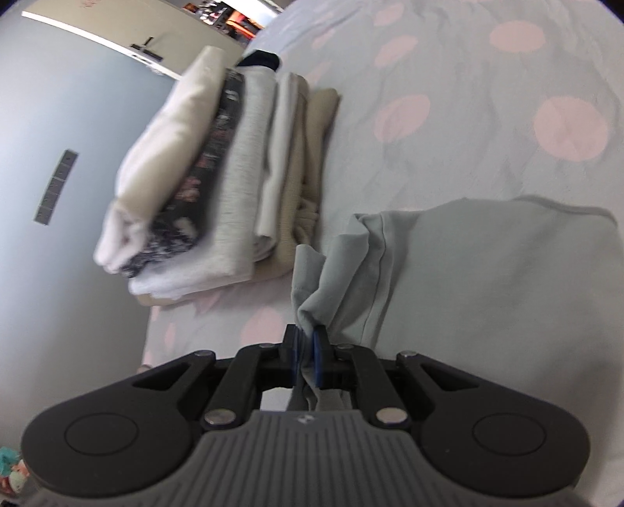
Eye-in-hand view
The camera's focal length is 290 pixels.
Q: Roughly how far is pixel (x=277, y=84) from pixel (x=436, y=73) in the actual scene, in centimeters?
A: around 20.9 cm
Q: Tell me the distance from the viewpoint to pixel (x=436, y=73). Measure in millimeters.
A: around 251 mm
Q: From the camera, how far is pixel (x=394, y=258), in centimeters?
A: around 18.1 cm
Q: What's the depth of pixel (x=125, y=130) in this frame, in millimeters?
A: around 1308 mm
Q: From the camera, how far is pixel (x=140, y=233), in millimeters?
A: around 247 mm
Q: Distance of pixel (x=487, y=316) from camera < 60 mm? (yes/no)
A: no
